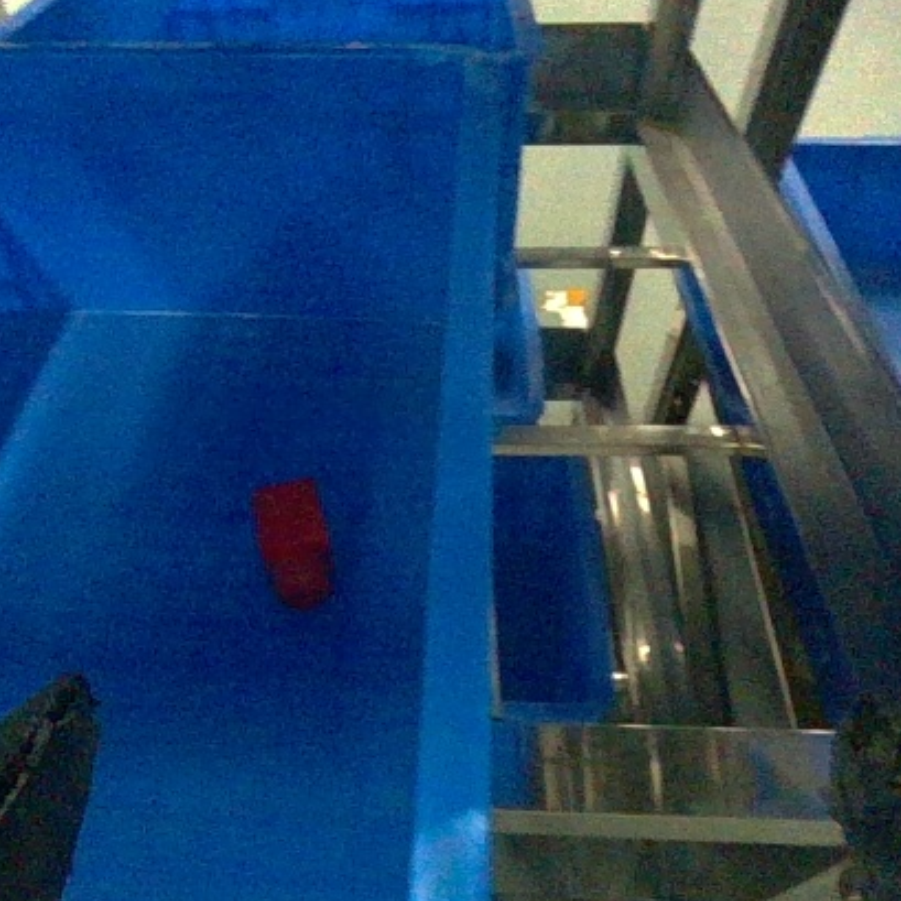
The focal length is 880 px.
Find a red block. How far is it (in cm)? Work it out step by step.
Pixel: (294, 538)
Endpoints: (280, 485), (311, 607)
Size in pixels = √((311 - 280)² + (607 - 485)²) = 126 px
Actual size ≈ 5.9 cm
Depth = focal length × actual size / size in pixels = 880 × 5.9 / 126 = 41.2 cm
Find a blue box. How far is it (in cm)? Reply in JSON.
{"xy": [5, 329], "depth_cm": 54.9}
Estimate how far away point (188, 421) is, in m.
0.50
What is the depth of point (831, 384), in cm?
51.1
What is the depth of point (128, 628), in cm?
40.9
